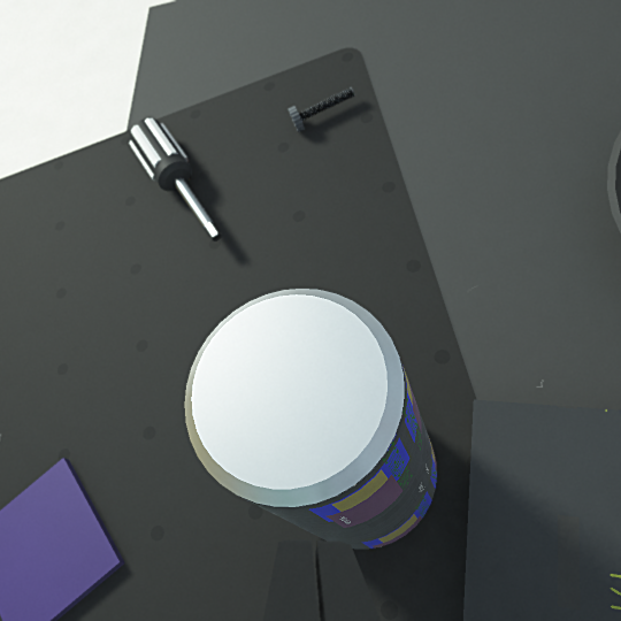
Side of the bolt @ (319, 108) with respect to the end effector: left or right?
right
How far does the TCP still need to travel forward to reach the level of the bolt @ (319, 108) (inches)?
approx. 11.5 inches
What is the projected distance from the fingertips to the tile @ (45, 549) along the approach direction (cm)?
approx. 15.6 centimeters
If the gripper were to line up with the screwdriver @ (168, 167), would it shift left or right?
left
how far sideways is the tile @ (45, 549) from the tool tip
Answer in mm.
left 115 millimeters
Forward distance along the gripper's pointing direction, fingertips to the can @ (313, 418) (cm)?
approx. 6.2 centimeters
